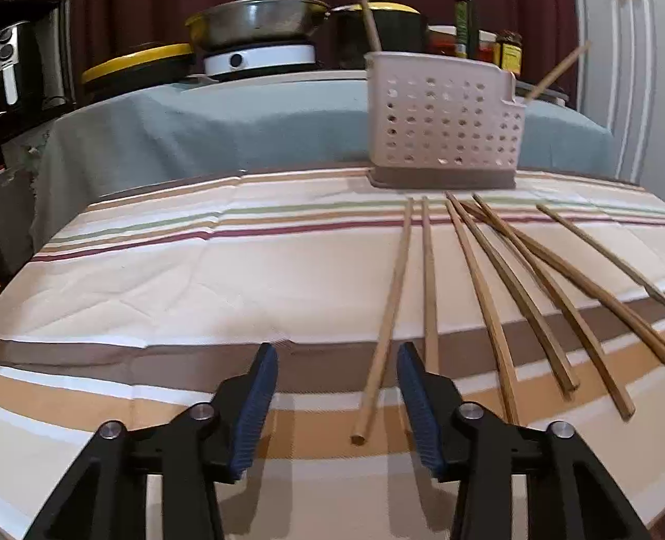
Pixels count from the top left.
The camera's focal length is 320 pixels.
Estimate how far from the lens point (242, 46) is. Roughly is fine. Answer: 50 cm.
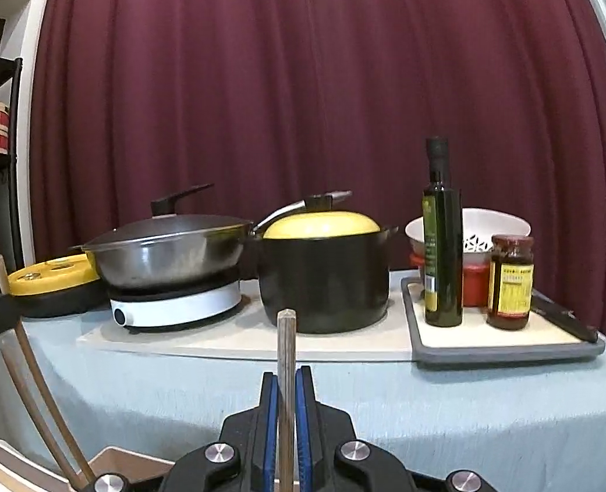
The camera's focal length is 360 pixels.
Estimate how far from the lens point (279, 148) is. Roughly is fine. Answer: 94 cm.
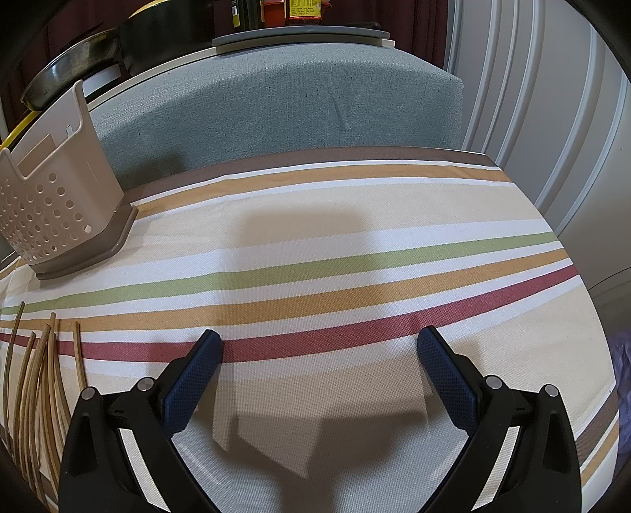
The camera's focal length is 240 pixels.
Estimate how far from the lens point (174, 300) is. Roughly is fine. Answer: 13 cm.
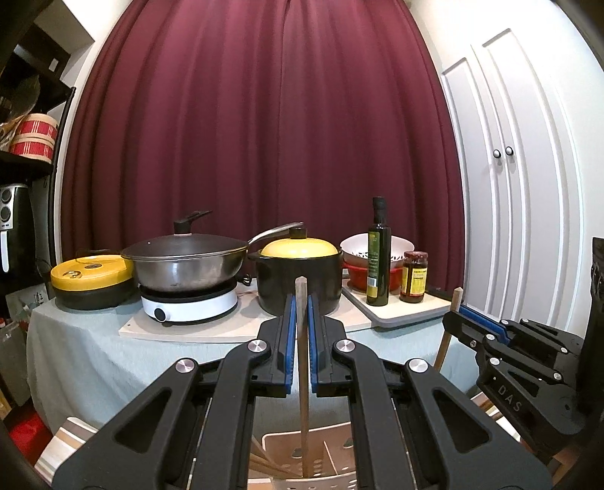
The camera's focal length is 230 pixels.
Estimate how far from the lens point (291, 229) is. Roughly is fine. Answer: 60 cm.
